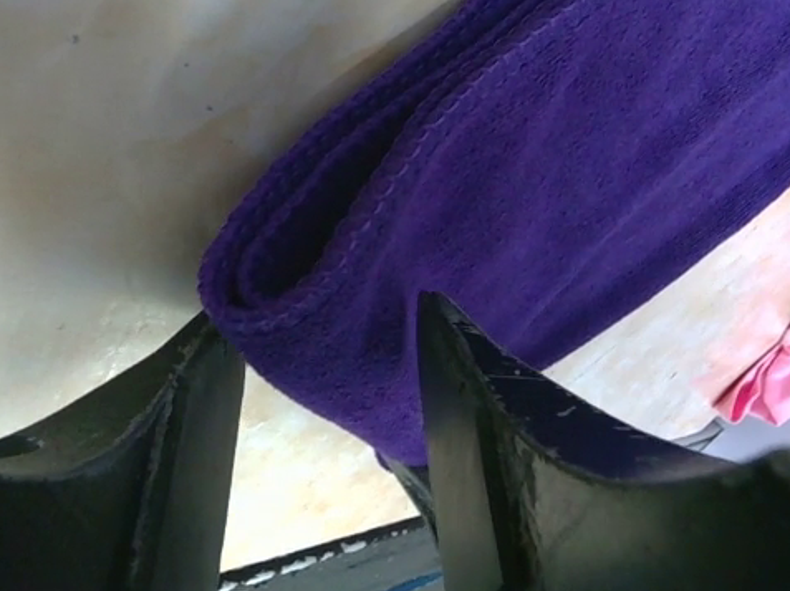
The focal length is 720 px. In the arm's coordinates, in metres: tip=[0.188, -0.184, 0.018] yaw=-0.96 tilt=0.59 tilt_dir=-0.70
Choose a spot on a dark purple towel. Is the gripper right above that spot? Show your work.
Dark purple towel: pixel (693, 37)
Going straight down, the gripper lands at: (326, 304)
Offset right in the image ~ 0.100 m
Offset up in the image ~ 0.035 m
Image right, in the arm's axes = (cos(yaw), sin(yaw)) = (cos(-0.96), sin(-0.96)) = (0.574, -0.819)
Image up, in the arm's axes = (-sin(yaw), cos(yaw)) = (0.819, 0.574)
Move = offset right * image right + offset up * image up = 0.100 * (0.574, -0.819) + 0.035 * (0.819, 0.574) = (0.086, -0.062) m
Target = tip + move = (0.188, -0.184) + (0.086, -0.062) = (0.274, -0.246) m
Length of the move = sqrt(0.086**2 + (-0.062)**2) = 0.106 m
Lined up (within 0.02 m)? 0.106 >= 0.02, so no
